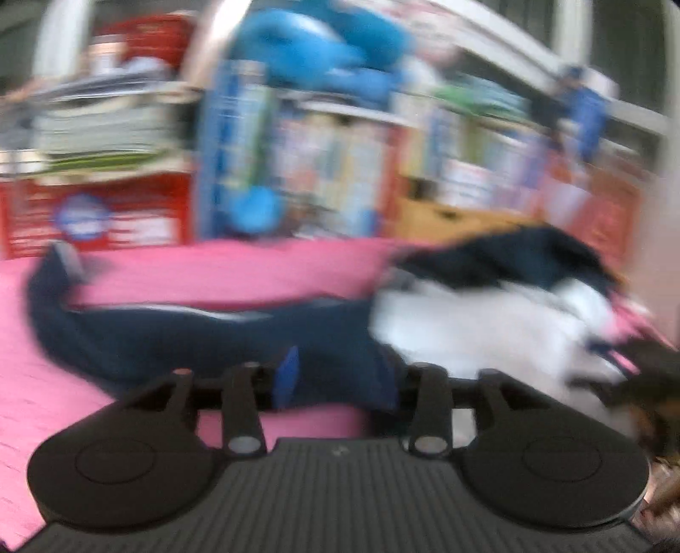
Input: Guess how far the shelf at (x=297, y=141) is from the lens. [m]
Output: 0.487 m
Input: What distance separates point (x=291, y=49) from the shelf at (x=297, y=141), in m?
Output: 0.157 m
Input: Can you tell how far point (x=155, y=429) is from the camera, in m?
Output: 0.059 m
Input: which is deeper point (x=365, y=110) or point (x=114, y=200)
Output: point (x=365, y=110)
Input: Less than 0.8 m between the lens and point (x=263, y=106)?
Output: yes
Input: How far into the scene is point (x=208, y=161), counting from the camera, in m?
Output: 0.416 m
